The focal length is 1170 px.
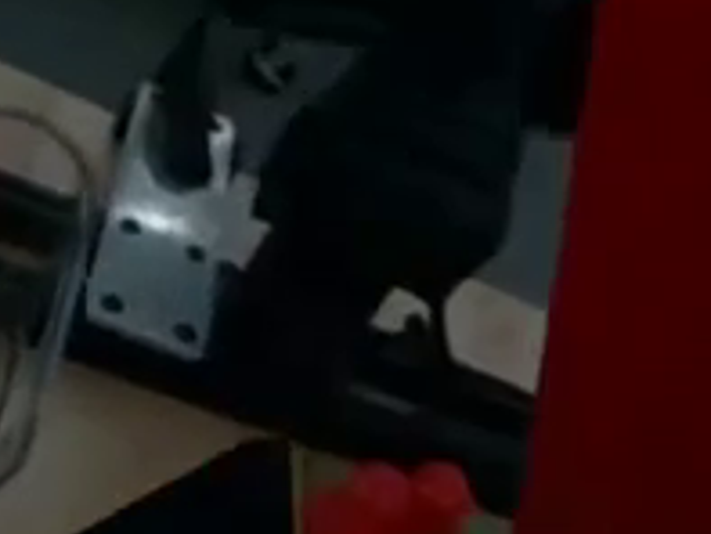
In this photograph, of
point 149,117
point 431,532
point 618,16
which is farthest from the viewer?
point 149,117

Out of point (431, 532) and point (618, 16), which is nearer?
point (618, 16)

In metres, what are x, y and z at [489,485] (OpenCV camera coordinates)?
(0.061, 0.098, 0.518)

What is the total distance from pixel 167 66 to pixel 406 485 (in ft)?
0.80

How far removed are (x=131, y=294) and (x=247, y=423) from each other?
7.1cm

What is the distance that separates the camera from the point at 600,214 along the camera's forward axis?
0.08 m

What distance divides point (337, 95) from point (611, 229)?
35.0cm

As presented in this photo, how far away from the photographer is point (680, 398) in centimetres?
8.7

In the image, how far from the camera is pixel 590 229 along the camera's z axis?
0.08 meters

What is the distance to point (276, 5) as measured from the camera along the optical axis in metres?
0.20

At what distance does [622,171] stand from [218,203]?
47.8 cm

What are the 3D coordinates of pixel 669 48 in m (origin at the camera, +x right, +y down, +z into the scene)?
(0.022, -0.015, 0.080)

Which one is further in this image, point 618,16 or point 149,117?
point 149,117

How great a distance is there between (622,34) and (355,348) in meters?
0.46

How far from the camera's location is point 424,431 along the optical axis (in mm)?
517

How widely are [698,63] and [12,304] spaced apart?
1.367 ft

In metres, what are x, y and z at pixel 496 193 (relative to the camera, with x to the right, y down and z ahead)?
(0.052, -0.027, 0.425)

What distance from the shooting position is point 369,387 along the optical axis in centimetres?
51.8

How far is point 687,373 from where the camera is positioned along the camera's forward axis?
0.283 ft

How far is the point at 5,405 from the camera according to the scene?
43.8cm

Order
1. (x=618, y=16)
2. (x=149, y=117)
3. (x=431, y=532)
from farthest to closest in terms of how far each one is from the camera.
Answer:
(x=149, y=117) > (x=431, y=532) > (x=618, y=16)

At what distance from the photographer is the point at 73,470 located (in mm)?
432
